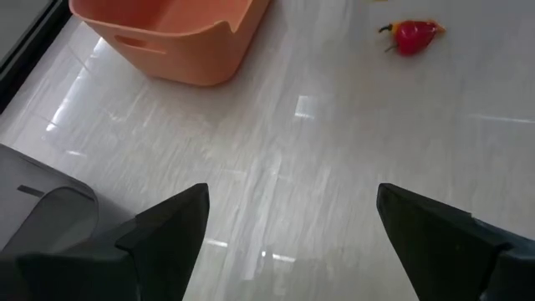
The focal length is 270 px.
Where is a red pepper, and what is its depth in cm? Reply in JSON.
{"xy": [415, 33], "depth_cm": 24.8}
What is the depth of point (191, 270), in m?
0.090
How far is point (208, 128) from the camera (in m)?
0.253
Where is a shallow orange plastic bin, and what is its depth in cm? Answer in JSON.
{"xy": [180, 38], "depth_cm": 19.5}
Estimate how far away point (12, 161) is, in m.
0.182
